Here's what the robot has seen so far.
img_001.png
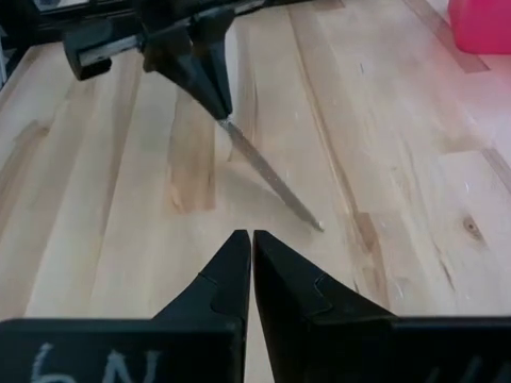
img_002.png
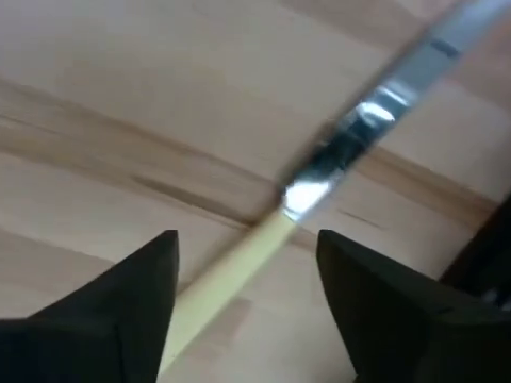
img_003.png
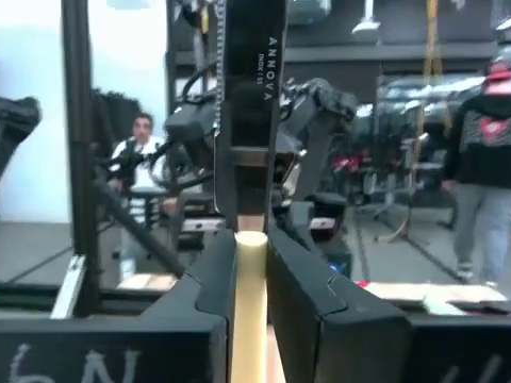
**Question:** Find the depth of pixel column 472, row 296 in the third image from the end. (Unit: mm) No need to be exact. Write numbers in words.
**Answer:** Two hundred fourteen millimetres

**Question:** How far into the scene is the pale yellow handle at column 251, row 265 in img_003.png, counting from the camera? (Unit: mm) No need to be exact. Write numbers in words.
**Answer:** Ninety-seven millimetres

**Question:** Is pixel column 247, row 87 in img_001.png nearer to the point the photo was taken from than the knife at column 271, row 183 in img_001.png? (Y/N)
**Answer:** N

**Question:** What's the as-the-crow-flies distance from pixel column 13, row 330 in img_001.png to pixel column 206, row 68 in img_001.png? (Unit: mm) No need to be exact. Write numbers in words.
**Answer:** Two hundred sixty-seven millimetres

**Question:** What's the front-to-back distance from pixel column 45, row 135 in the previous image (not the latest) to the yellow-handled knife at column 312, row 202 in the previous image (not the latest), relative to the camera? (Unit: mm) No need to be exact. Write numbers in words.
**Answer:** Twenty-five millimetres

